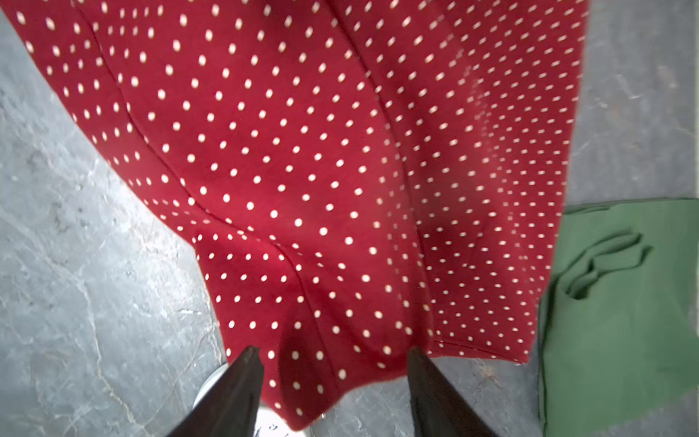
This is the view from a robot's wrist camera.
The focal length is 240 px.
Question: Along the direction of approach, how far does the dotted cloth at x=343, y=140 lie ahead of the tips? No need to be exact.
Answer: 8 cm

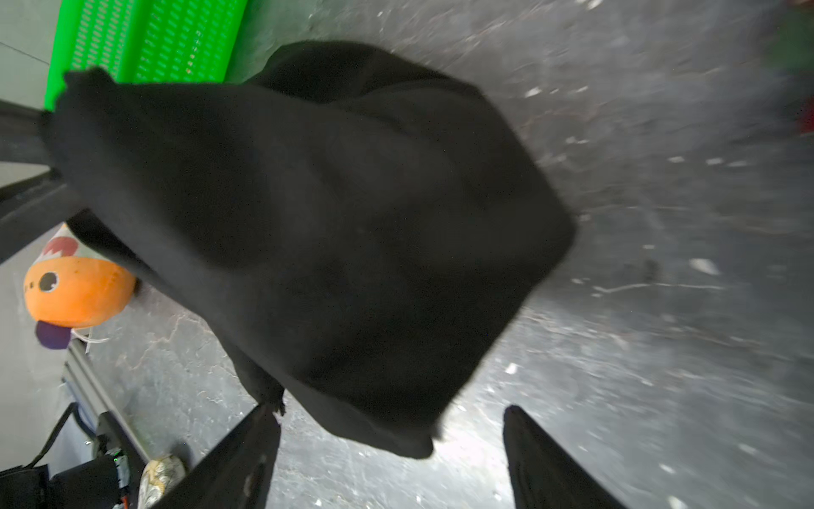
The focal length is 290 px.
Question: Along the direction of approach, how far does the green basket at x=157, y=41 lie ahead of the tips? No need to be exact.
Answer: 25 cm

